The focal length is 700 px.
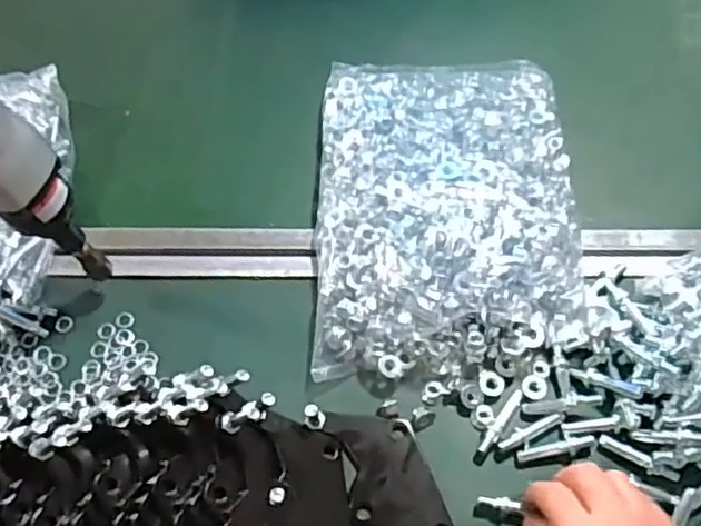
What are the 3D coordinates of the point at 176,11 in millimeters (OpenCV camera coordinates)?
(-162, -234, 647)

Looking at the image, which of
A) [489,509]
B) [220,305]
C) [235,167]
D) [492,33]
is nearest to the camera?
[489,509]

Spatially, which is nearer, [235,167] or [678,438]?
[678,438]

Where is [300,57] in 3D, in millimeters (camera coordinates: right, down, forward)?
(-44, -184, 623)

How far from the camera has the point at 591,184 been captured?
595 millimetres

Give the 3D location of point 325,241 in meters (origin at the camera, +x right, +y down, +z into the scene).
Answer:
(-0.018, -0.015, 0.503)

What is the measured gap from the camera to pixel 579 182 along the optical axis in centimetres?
59.8

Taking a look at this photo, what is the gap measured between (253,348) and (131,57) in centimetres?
29.2

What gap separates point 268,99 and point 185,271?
17.9 centimetres

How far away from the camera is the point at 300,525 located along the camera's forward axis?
42.3 centimetres

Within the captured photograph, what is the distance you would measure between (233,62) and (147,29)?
0.291 ft

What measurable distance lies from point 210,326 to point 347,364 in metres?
0.107

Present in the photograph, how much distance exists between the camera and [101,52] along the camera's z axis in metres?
0.612

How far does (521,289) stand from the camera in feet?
1.544

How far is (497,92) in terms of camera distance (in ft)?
1.857

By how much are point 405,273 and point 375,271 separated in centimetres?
2.1

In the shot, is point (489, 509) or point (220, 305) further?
point (220, 305)

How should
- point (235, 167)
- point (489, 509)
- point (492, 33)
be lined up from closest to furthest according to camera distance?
1. point (489, 509)
2. point (235, 167)
3. point (492, 33)

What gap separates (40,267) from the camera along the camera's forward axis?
520 mm

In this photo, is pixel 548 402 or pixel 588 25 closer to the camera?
pixel 548 402

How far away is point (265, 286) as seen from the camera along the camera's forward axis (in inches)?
20.37

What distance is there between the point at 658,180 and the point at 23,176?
48.1 cm

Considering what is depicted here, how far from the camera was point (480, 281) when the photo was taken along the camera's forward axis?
469 mm
